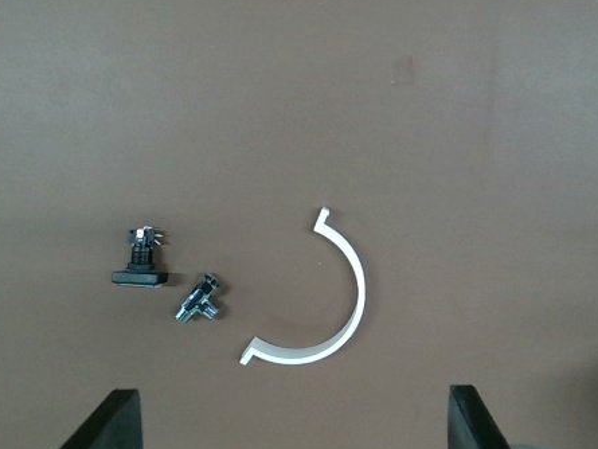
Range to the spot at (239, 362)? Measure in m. Maybe 0.603 m.
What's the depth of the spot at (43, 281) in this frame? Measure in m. The spot at (43, 281) sits about 0.610 m away.
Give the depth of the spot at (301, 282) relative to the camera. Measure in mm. About 581 mm from the camera.
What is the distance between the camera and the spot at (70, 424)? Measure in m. 0.636 m.
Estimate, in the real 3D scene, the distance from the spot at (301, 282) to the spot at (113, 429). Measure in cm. About 44.8 cm apart.
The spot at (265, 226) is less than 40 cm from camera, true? No
